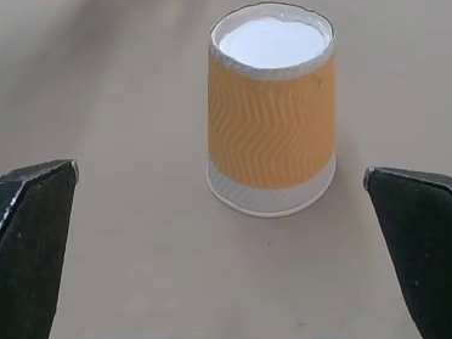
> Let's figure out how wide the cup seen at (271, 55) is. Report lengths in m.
0.060 meters.
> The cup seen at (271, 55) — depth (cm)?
20.9 centimeters.
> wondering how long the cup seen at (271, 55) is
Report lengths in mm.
109 millimeters.
